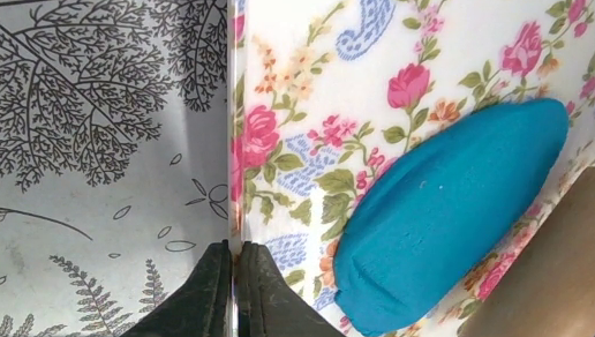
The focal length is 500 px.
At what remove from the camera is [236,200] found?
13.8 cm

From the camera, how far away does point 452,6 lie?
150mm

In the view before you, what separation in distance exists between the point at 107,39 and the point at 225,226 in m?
0.068

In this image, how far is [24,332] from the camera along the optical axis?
136 mm

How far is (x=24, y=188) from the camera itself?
4.59 inches

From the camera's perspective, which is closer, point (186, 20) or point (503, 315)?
point (186, 20)

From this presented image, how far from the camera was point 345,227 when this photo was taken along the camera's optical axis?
0.572 ft

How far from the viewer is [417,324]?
0.240 m

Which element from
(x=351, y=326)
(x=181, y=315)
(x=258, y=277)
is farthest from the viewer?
(x=351, y=326)

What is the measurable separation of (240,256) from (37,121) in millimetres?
59

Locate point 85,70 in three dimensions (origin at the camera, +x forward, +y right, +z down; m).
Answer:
(0.111, -0.049, -0.023)

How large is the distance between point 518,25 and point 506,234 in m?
0.106

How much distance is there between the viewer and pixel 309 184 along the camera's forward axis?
0.155 meters

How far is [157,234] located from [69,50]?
5.9 cm

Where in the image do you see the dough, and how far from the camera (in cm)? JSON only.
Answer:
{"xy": [449, 214], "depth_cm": 19.6}

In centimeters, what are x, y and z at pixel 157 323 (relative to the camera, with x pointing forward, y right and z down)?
(8.1, -2.4, 2.6)

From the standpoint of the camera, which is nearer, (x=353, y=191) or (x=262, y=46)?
(x=262, y=46)

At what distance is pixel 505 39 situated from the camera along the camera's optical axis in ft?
0.555
